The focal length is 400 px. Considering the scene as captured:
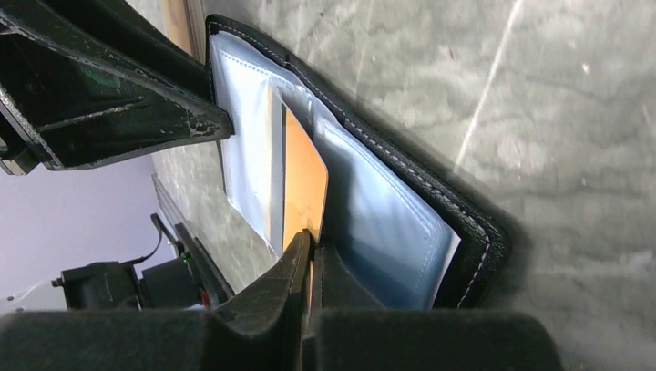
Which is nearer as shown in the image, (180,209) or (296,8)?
(296,8)

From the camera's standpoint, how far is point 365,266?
125 millimetres

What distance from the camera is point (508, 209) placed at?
3.21 inches

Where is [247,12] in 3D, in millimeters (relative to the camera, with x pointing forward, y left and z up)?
(166, 34, 72)

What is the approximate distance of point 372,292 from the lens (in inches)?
4.94

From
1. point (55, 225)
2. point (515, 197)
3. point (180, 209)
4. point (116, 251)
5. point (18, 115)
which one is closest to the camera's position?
point (515, 197)

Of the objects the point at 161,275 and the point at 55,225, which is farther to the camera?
the point at 55,225

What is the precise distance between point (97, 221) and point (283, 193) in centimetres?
65.1

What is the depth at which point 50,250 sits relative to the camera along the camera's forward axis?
0.654m

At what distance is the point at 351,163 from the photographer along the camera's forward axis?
119 mm

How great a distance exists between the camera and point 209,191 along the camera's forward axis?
1.110ft

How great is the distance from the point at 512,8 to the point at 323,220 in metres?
0.092

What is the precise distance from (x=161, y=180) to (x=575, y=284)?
64.1 cm

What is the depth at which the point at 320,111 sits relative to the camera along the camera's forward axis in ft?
0.416

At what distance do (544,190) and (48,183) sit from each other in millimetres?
732

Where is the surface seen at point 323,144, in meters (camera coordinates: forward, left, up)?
(0.130, 0.001, 0.013)

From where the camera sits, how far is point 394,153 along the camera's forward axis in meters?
0.103

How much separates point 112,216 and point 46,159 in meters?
0.579

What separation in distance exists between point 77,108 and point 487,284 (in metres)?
0.180

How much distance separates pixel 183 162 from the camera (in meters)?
0.406

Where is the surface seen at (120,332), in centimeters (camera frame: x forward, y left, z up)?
(3.2, 1.7, -1.2)

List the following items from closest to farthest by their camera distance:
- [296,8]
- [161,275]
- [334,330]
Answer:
[334,330], [296,8], [161,275]

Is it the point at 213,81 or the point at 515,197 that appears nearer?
the point at 515,197
